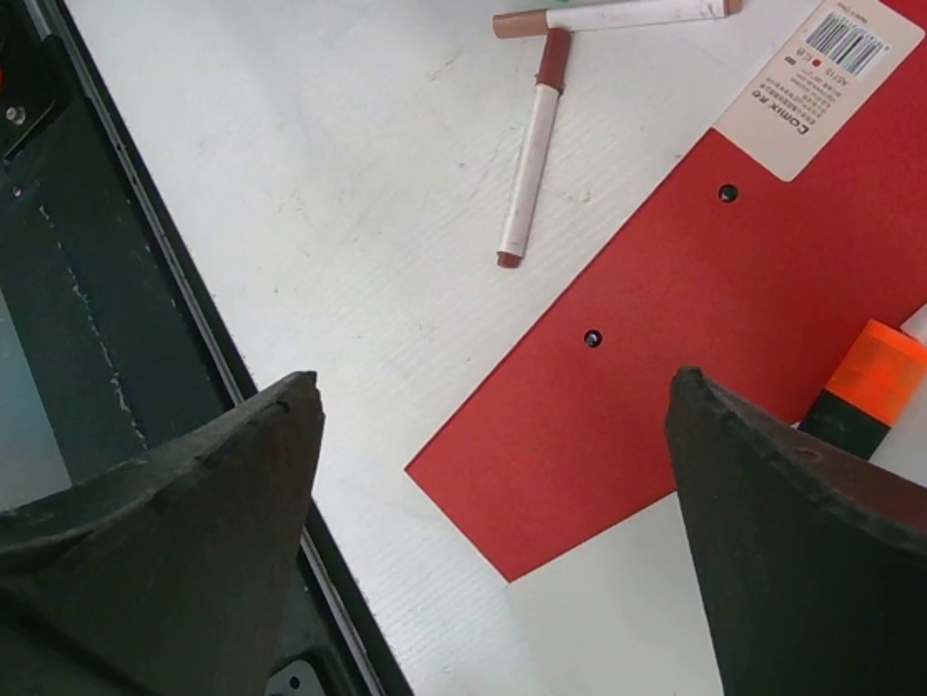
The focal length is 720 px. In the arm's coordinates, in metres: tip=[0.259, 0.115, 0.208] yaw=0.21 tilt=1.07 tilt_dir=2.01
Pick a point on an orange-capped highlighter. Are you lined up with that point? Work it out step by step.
Orange-capped highlighter: pixel (862, 400)
Going straight down, the gripper lands at: (651, 397)
Offset right in the image ~ 0.081 m
Offset up in the image ~ -0.002 m
Image right, in the arm's axes = (cos(yaw), sin(yaw)) = (cos(0.21), sin(0.21)) = (0.978, 0.208)
Image up, in the arm's axes = (-sin(yaw), cos(yaw)) = (-0.208, 0.978)
Move = offset right * image right + offset up * image up = 0.081 * (0.978, 0.208) + (-0.002) * (-0.208, 0.978) = (0.080, 0.015) m
Goal = tip + move = (0.259, 0.115) + (0.080, 0.015) = (0.339, 0.130) m
Length of the move = sqrt(0.080**2 + 0.015**2) = 0.081 m
Lined up (within 0.02 m)? 0.081 >= 0.02, so no
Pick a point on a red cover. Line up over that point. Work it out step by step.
Red cover: pixel (739, 287)
Going straight down, the gripper lands at: (651, 397)
Offset right in the image ~ 0.038 m
Offset up in the image ~ 0.046 m
Image right, in the arm's axes = (cos(yaw), sin(yaw)) = (cos(0.21), sin(0.21)) = (0.978, 0.208)
Image up, in the arm's axes = (-sin(yaw), cos(yaw)) = (-0.208, 0.978)
Move = offset right * image right + offset up * image up = 0.038 * (0.978, 0.208) + 0.046 * (-0.208, 0.978) = (0.028, 0.053) m
Goal = tip + move = (0.259, 0.115) + (0.028, 0.053) = (0.287, 0.168) m
Length of the move = sqrt(0.028**2 + 0.053**2) = 0.060 m
Lined up before moving (within 0.02 m)? 0.060 >= 0.02, so no
